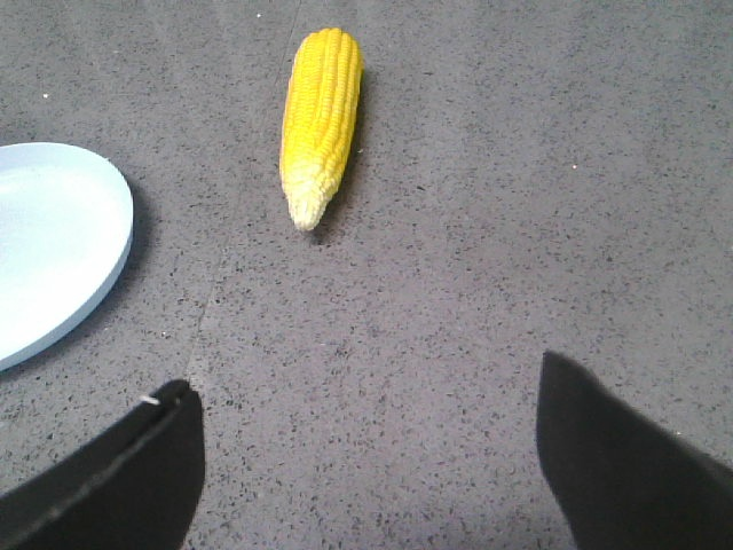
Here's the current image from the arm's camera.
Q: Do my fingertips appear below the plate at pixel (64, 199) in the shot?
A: Yes.
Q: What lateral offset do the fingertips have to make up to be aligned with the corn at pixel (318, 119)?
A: 34 millimeters to the left.
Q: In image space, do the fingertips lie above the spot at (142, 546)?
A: Yes.
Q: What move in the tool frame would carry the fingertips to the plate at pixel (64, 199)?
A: 209 millimeters to the left / 26 millimeters down / 280 millimeters forward.
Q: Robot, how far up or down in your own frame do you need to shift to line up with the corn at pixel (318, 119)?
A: 28 millimeters up.
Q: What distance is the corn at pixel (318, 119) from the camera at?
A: 367 millimeters.
